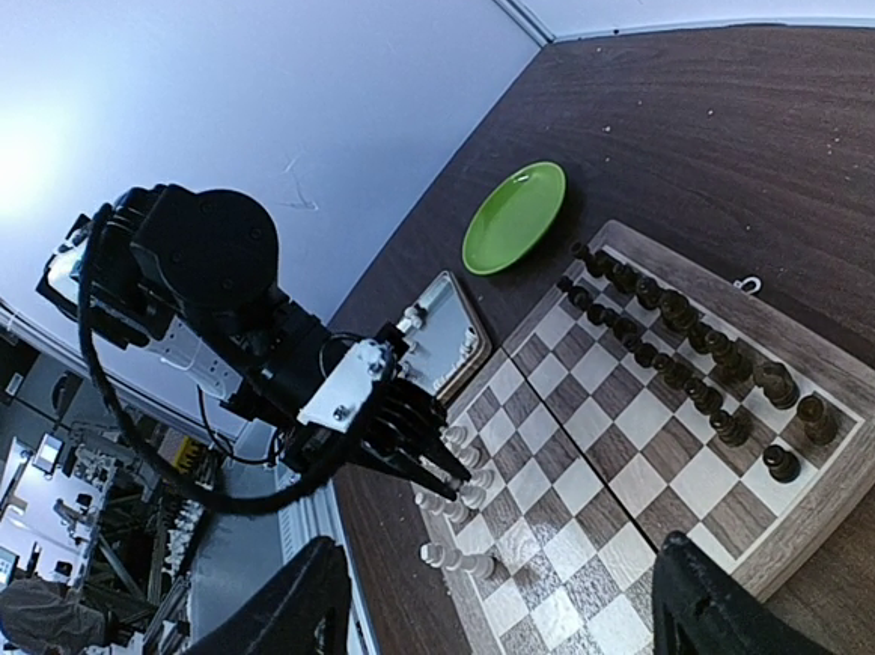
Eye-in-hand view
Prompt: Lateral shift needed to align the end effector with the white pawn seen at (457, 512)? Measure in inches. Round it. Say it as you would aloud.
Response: one inch to the left

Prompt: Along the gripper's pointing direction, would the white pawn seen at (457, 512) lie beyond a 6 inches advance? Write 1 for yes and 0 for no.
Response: 1

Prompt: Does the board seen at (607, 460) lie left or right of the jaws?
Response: right

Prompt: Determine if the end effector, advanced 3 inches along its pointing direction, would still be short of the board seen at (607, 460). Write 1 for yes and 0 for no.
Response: 1

